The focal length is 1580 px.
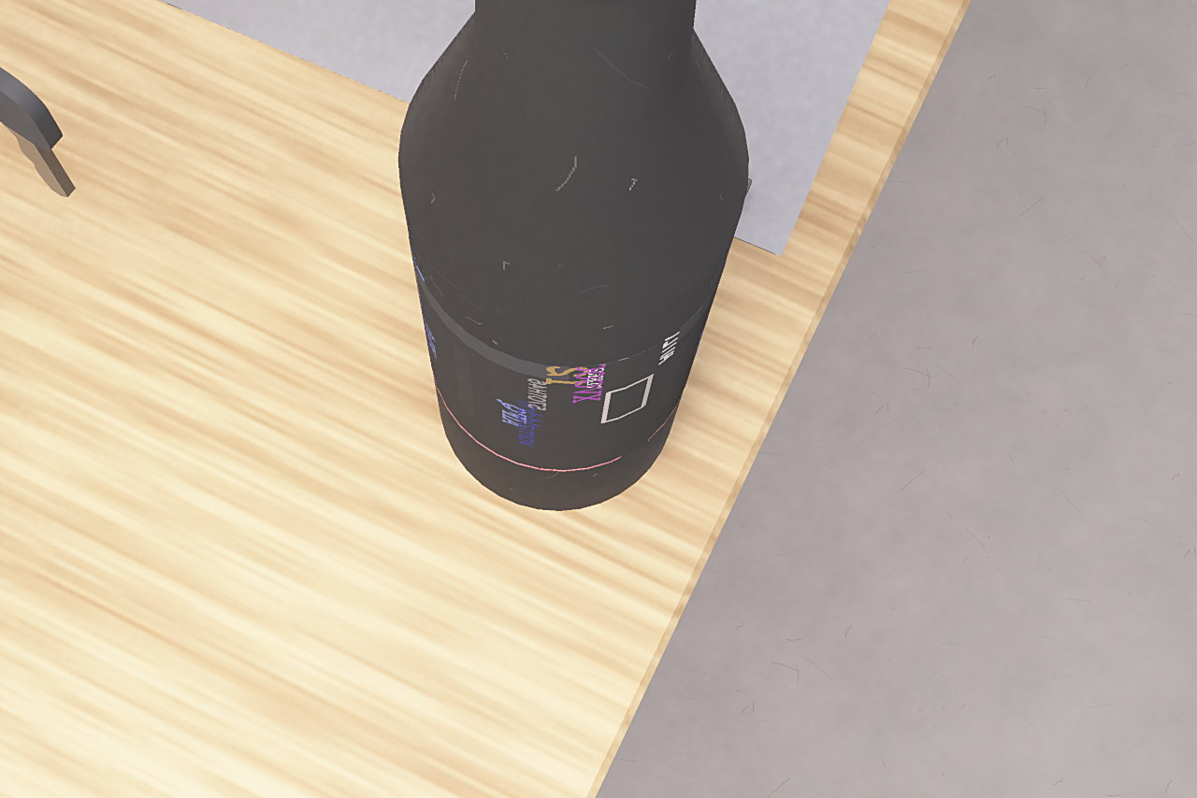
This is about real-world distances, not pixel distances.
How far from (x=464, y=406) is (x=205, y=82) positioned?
0.144 metres

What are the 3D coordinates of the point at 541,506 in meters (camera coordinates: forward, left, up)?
(0.390, 0.014, -0.027)

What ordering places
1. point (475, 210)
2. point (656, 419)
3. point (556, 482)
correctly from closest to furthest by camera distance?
point (475, 210) < point (656, 419) < point (556, 482)

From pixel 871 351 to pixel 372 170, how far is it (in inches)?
33.51

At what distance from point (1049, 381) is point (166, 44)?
0.927m

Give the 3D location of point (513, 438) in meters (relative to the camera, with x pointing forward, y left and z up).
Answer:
(0.336, 0.018, -0.008)

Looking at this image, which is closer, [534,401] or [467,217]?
[467,217]

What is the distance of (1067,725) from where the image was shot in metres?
1.148

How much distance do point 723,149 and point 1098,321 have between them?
105.4 cm

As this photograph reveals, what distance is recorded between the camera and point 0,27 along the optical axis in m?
0.426

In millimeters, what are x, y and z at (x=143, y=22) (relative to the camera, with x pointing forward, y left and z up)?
(428, 123, 102)

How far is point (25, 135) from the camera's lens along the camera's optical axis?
0.971 feet

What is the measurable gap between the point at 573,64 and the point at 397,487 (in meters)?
0.201

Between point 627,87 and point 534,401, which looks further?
point 534,401

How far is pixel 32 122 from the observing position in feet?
0.932

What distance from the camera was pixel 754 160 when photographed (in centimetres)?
42.4

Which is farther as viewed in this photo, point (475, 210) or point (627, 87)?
point (475, 210)

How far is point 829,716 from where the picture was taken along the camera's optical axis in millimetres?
1142

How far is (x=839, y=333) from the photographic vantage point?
122.8 cm

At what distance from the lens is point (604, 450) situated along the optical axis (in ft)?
1.130

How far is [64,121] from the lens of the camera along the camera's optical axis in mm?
418

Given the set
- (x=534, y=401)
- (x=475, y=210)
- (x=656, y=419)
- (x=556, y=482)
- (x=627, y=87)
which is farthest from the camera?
(x=556, y=482)
